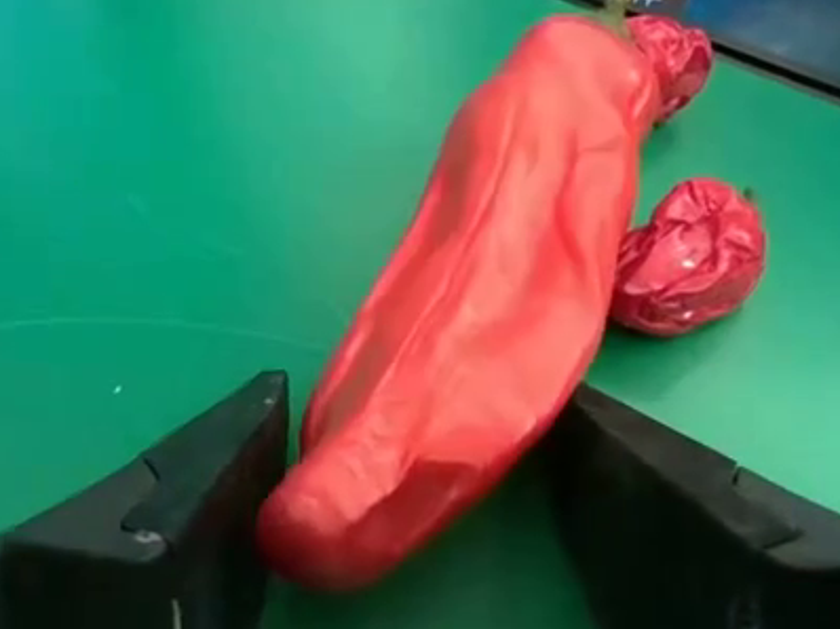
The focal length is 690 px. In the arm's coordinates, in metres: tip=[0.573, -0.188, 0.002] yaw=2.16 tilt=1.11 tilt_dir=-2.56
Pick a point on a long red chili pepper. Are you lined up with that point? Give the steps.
Long red chili pepper: pixel (490, 292)
Going straight down, the gripper lands at: (421, 396)
Offset right in the picture ≈ 0.007 m
Offset up in the picture ≈ -0.001 m
Picture right, in the arm's axes = (cos(yaw), sin(yaw)) = (cos(2.16), sin(2.16)) = (-0.556, 0.831)
Picture up, in the arm's axes = (-sin(yaw), cos(yaw)) = (-0.831, -0.556)
Move = offset right × picture right + offset up × picture up = 0.007 × (-0.556, 0.831) + (-0.001) × (-0.831, -0.556) = (-0.003, 0.006) m
Goal = tip + move = (0.573, -0.188) + (-0.003, 0.006) = (0.570, -0.182) m
Distance to move = √((-0.003)² + 0.006²) = 0.007 m
Lined up (within 0.02 m)? 0.007 < 0.02, so yes
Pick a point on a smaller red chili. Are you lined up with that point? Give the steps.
Smaller red chili: pixel (691, 254)
Going straight down, the gripper lands at: (421, 396)
Offset right in the picture ≈ 0.047 m
Offset up in the picture ≈ 0.022 m
Picture right, in the arm's axes = (cos(yaw), sin(yaw)) = (cos(2.16), sin(2.16)) = (-0.556, 0.831)
Picture up, in the arm's axes = (-sin(yaw), cos(yaw)) = (-0.831, -0.556)
Move = offset right × picture right + offset up × picture up = 0.047 × (-0.556, 0.831) + 0.022 × (-0.831, -0.556) = (-0.044, 0.027) m
Goal = tip + move = (0.573, -0.188) + (-0.044, 0.027) = (0.529, -0.161) m
Distance to move = √((-0.044)² + 0.027²) = 0.052 m
Lined up (within 0.02 m)? 0.052 ≥ 0.02, so no
